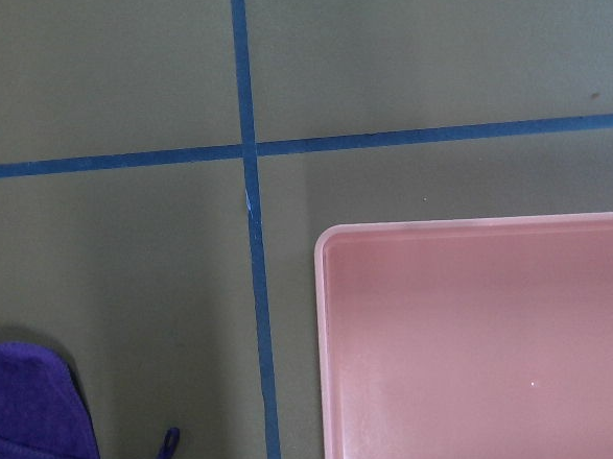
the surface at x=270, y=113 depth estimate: 35.6 centimetres
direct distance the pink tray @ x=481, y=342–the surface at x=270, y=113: 22.9 centimetres
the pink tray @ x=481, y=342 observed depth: 35.3 centimetres
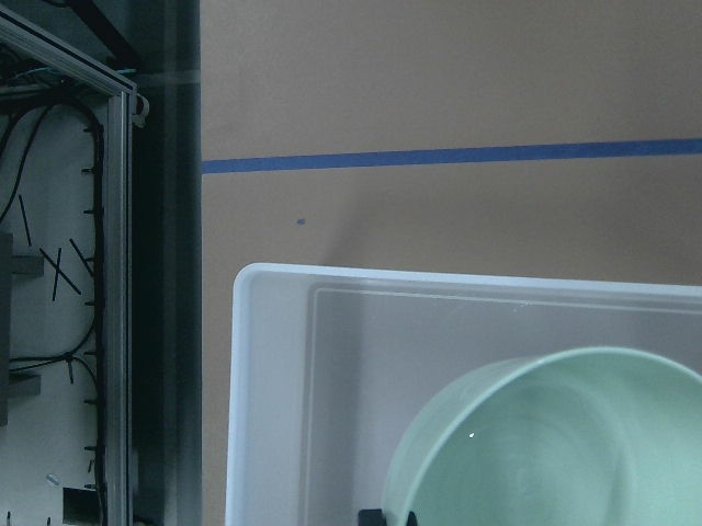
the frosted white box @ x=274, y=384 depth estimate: 37.2 centimetres
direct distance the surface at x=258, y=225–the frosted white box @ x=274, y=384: 11.8 centimetres
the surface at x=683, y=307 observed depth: 31.9 centimetres
